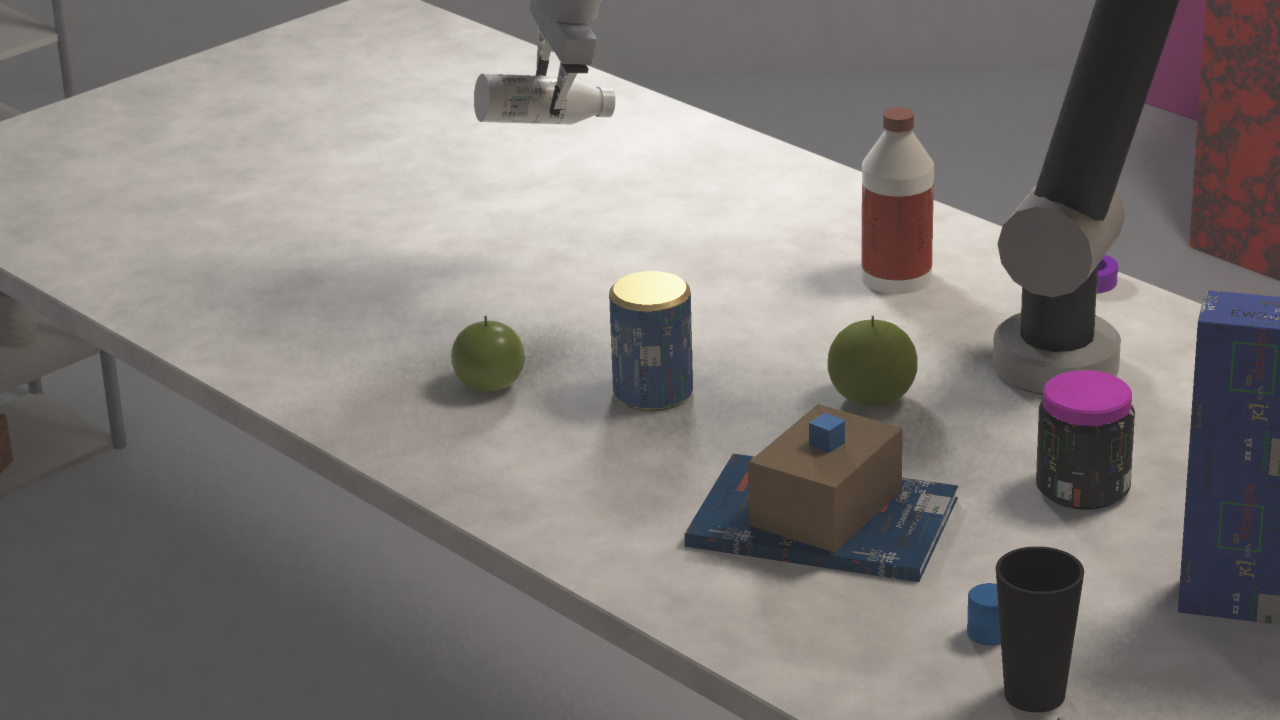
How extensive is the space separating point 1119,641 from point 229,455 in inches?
80.44

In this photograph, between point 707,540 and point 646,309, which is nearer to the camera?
point 707,540

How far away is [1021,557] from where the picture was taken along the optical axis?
87.04 inches

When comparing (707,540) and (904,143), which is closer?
(707,540)

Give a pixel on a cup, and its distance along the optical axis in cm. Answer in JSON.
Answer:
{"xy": [1037, 624], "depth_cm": 217.0}

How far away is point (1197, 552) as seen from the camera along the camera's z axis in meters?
2.300

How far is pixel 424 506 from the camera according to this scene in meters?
2.513

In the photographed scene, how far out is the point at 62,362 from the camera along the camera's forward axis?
4011mm

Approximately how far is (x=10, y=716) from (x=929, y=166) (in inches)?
56.69

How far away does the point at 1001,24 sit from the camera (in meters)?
5.197

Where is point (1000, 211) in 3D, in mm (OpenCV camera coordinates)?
(587, -242, 4718)

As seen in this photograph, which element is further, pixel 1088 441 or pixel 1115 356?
pixel 1115 356

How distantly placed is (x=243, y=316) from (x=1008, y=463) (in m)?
0.782

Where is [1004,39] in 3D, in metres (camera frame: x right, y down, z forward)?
(0.656, -0.577, 5.211)

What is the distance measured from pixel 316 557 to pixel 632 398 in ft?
4.274

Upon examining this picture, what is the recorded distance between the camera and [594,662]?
3617 mm

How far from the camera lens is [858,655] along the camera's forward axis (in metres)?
2.293

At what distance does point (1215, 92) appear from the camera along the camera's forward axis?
4.428 m

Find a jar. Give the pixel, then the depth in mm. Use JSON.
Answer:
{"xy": [1085, 439], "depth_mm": 2435}
